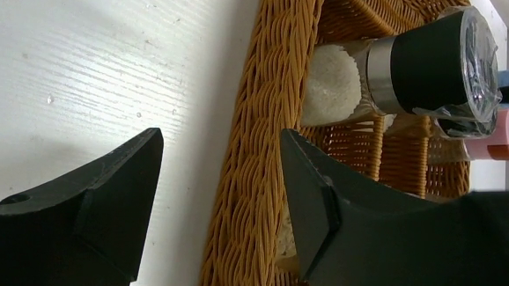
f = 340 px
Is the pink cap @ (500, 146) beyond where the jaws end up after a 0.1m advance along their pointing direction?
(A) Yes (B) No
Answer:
B
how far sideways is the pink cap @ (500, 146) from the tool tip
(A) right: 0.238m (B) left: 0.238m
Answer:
A
